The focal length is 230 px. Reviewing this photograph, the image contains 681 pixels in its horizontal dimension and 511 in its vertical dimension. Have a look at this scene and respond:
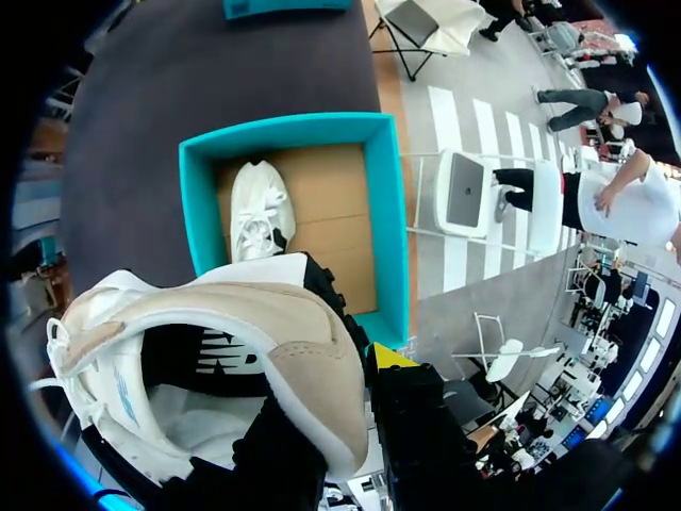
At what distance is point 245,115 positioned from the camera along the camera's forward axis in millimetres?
320

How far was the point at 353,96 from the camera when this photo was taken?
0.363 meters

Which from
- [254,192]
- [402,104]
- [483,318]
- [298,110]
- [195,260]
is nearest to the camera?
[195,260]

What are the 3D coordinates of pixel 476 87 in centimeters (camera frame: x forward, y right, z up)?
(118.3, 95.4, 138.6)

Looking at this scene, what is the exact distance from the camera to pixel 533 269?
1.884m

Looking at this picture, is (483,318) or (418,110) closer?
(418,110)

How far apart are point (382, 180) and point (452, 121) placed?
4.461ft

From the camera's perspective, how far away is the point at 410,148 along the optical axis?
119.6cm

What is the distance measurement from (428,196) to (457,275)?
2.070 ft

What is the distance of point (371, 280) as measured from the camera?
0.467 metres

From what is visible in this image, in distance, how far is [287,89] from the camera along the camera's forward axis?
12.88 inches

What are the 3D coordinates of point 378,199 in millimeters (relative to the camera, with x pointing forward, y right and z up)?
(375, 38, 107)

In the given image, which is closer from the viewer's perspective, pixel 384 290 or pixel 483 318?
pixel 384 290

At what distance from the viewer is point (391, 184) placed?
313 mm

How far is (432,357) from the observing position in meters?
1.697

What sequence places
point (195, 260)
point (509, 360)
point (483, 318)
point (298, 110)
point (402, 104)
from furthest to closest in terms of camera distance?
point (483, 318), point (509, 360), point (402, 104), point (298, 110), point (195, 260)

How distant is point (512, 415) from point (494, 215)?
1731 millimetres

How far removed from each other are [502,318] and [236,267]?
7.993ft

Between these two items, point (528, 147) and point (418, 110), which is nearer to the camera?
point (418, 110)

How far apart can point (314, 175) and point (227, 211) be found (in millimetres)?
176

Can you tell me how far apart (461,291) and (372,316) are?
1368mm

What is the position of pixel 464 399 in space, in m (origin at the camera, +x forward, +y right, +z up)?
(1.000, 0.621, -0.791)

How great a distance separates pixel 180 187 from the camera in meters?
0.319
